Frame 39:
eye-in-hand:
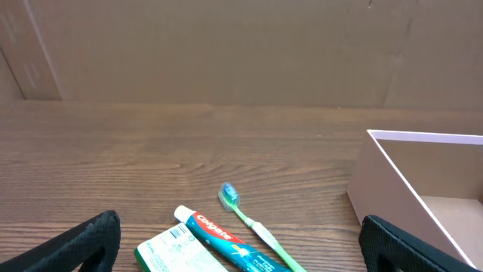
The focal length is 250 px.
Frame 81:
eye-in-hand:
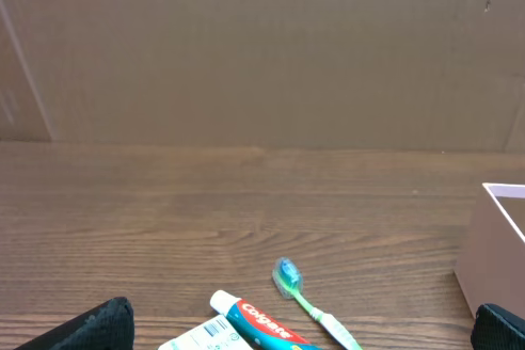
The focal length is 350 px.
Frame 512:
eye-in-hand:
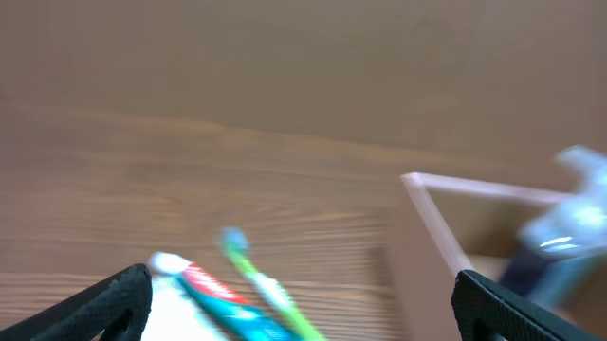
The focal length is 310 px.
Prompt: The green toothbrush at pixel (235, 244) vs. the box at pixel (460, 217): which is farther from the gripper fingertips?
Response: The box

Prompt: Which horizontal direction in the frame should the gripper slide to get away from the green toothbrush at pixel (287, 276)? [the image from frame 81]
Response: Right

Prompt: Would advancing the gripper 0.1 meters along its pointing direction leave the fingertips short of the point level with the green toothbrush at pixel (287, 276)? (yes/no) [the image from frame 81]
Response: Yes

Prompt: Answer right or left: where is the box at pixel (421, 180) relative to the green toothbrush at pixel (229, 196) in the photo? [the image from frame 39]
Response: Right

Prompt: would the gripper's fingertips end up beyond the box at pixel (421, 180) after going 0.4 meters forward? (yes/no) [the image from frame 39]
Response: Yes

